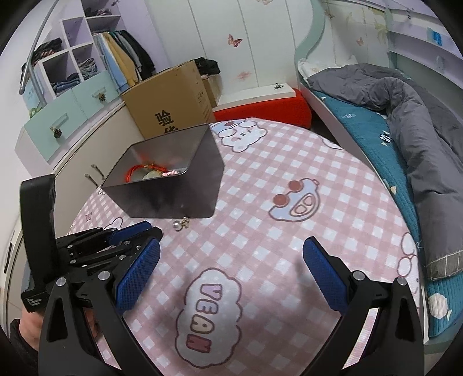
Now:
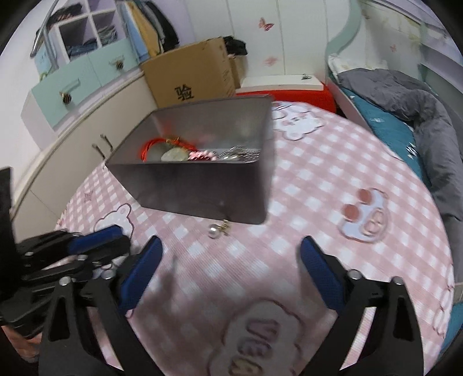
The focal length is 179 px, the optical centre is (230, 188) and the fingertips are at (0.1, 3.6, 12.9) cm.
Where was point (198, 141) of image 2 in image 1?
[168, 164]
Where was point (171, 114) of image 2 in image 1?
[145, 145]
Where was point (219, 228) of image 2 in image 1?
[180, 223]
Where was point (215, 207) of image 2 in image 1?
[179, 209]
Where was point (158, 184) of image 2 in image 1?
[137, 197]
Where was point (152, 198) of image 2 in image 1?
[138, 210]
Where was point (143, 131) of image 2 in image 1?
[125, 161]
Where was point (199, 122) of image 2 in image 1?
[167, 149]
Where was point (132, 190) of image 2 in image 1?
[123, 206]
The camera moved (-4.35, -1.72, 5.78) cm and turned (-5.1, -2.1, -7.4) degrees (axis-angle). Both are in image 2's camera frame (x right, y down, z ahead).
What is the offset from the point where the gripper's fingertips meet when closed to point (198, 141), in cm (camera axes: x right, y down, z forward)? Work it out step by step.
Same point in image 1: (168, 164)
Lens distortion: too large to triangulate
Estimated depth ≈ 20.6 cm
Right of the camera ≈ -3.9 cm
Down from the camera ≈ -5.6 cm
From the fingertips = (right, down, depth) - fingertips = (-3.9, -5.6, 20.6) - (0.1, 3.6, 12.9) = (-4.0, -9.2, 7.7) cm
Between the fingers? no
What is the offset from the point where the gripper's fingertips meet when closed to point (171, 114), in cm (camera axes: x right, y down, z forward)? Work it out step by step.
Same point in image 1: (145, 145)
Lens distortion: too large to triangulate
Estimated depth ≈ 18.0 cm
Right of the camera ≈ -6.7 cm
Down from the camera ≈ -8.2 cm
From the fingertips = (right, down, depth) - fingertips = (-6.7, -8.2, 18.0) - (0.1, 3.6, 12.9) = (-6.8, -11.8, 5.1) cm
Between the fingers? no
